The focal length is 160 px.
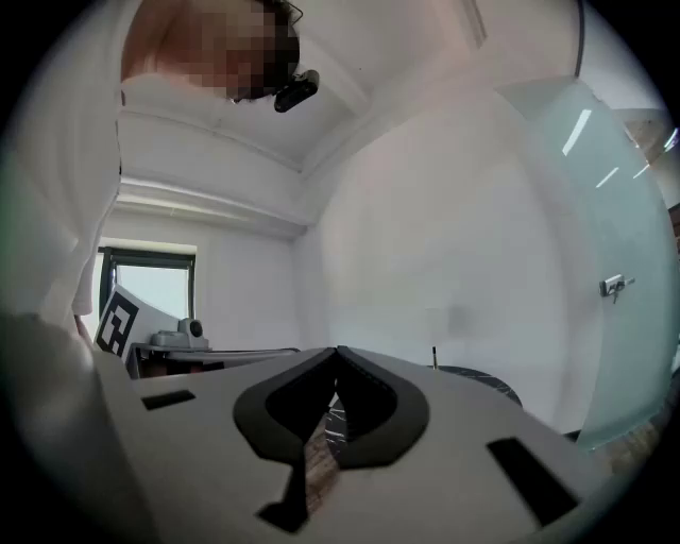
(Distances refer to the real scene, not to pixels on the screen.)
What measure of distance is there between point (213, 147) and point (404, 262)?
2.474m

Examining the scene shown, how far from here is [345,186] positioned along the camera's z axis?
4.585 feet

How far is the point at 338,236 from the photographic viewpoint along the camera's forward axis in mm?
1430

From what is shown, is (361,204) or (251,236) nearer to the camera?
(361,204)

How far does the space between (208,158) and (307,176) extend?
4.138ft

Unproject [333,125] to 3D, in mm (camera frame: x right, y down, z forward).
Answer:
(-103, -1966, 1747)

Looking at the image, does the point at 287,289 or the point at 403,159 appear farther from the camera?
the point at 287,289

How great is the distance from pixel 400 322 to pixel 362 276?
0.435 m

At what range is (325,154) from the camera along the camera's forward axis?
68.62 inches

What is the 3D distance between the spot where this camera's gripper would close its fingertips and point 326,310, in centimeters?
143.4

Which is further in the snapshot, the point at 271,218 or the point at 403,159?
the point at 271,218

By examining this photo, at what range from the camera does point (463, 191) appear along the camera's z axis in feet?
2.446

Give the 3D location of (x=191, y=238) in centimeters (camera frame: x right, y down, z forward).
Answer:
(-137.4, -29.5, 115.5)

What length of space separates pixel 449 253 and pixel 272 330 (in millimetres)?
1732

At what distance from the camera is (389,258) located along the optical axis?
1.083 m

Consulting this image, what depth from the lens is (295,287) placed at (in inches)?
74.26

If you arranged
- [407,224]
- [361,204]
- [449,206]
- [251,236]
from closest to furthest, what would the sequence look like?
[449,206]
[407,224]
[361,204]
[251,236]

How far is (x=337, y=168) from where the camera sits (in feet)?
4.965

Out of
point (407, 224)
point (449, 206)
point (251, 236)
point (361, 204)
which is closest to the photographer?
point (449, 206)

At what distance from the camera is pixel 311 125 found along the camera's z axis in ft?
5.610

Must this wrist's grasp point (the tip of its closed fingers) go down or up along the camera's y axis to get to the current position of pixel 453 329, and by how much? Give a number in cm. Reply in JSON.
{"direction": "down", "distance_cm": 28.7}

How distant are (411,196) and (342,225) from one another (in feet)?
2.090

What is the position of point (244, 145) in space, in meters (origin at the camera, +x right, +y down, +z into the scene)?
(-1.289, -1.690, 1.644)

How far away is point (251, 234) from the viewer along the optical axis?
1582mm

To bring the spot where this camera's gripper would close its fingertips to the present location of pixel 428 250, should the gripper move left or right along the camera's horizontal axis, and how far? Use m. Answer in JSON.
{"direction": "right", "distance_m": 0.543}

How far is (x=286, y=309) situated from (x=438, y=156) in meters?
1.958

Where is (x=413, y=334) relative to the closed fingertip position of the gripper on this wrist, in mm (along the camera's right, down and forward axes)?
(475, 355, 830)
